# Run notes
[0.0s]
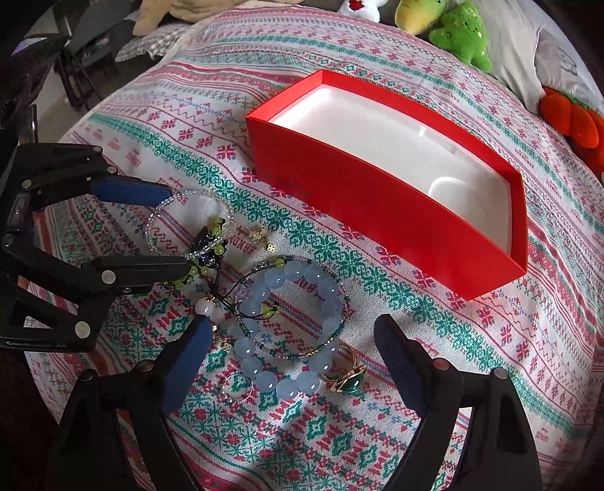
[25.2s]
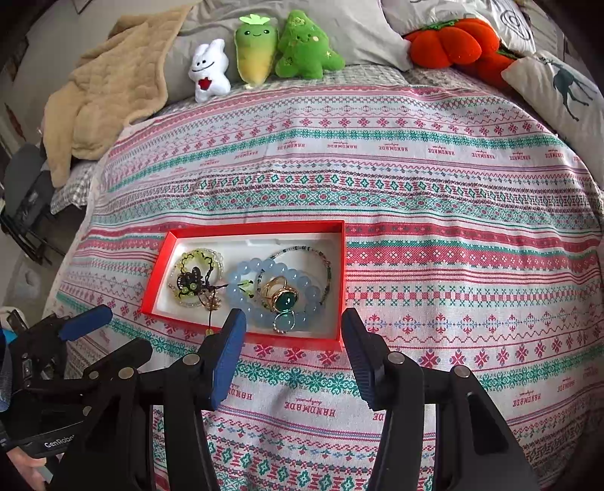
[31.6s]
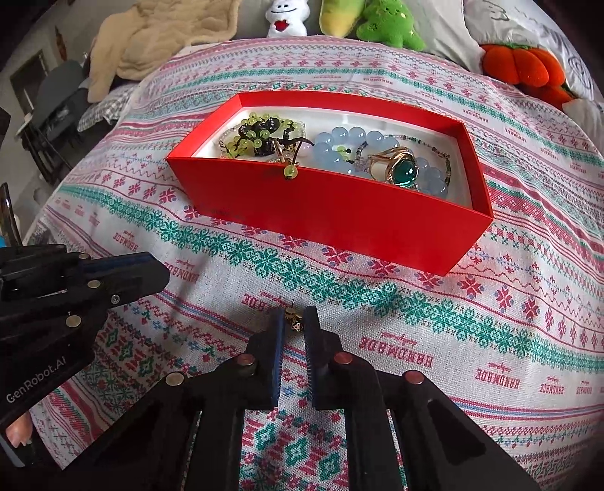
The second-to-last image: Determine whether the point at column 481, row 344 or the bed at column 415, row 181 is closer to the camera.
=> The point at column 481, row 344 is closest.
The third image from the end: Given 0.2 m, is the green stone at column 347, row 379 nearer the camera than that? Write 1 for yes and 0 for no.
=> 1
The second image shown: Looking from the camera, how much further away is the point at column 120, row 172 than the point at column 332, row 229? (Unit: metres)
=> The gap is 0.258 m.
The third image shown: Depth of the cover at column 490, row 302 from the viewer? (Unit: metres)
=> Estimated at 0.100 m.
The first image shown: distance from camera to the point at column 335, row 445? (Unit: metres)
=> Close to 0.096 m.
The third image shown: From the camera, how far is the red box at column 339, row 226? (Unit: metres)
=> The red box at column 339, row 226 sits about 0.121 m away.
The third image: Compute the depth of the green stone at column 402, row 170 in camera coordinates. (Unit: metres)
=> Roughly 0.106 m from the viewpoint.
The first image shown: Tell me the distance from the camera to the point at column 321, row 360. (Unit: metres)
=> Maybe 0.119 m.
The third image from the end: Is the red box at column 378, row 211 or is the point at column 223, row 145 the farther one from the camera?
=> That's the point at column 223, row 145.
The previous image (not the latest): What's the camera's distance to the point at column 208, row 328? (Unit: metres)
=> It's 0.157 m away.
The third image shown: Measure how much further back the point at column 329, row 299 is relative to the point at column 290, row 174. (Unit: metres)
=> 0.025 m behind.
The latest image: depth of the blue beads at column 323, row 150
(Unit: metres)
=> I'd estimate 0.126 m.
